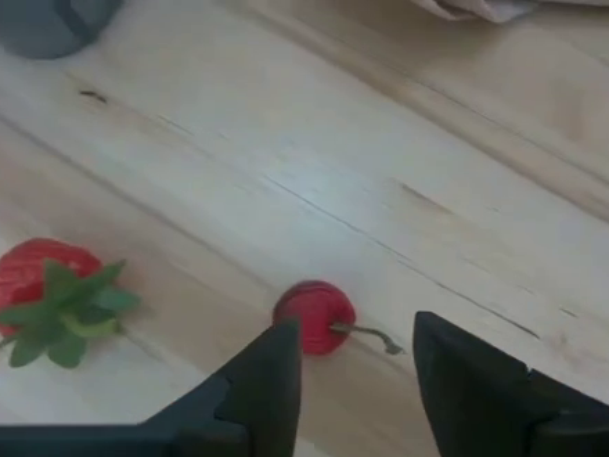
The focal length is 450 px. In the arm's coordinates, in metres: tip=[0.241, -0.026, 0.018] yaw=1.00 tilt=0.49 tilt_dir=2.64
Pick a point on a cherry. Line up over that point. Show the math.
Cherry: at (310, 317)
Where the gripper would land: (353, 325)
Offset right in the picture: about -0.012 m
Offset up in the picture: about 0.003 m
Picture right, in the arm's axes = (cos(yaw), sin(yaw)) = (cos(1.00), sin(1.00)) = (0.540, 0.841)
Picture up, in the arm's axes = (-sin(yaw), cos(yaw)) = (-0.841, 0.540)
Move = offset right * picture right + offset up * picture up = -0.012 * (0.540, 0.841) + 0.003 * (-0.841, 0.540) = (-0.009, -0.008) m
New position = tip + move = (0.241, -0.026) + (-0.009, -0.008) = (0.232, -0.034) m
Length of the move = sqrt((-0.009)^2 + (-0.008)^2) = 0.012 m
Lined up before the move (within 0.02 m)? 0.012 < 0.02, so yes
